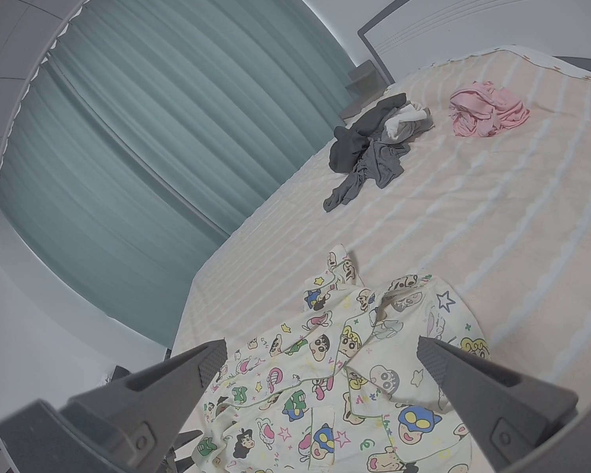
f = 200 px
[INFO] the point at (425, 80)/the point at (253, 78) closer to camera: the point at (425, 80)
[INFO] the point at (141, 144) camera distance: 1.23m
[INFO] range to the point at (134, 294): 1.71m
[INFO] camera depth of the point at (154, 140): 1.25m
[INFO] lens-to-point at (321, 239) distance: 0.55m
[INFO] the point at (357, 354) z-depth: 0.27m
[INFO] direct distance the point at (141, 144)–the point at (134, 294): 1.39m
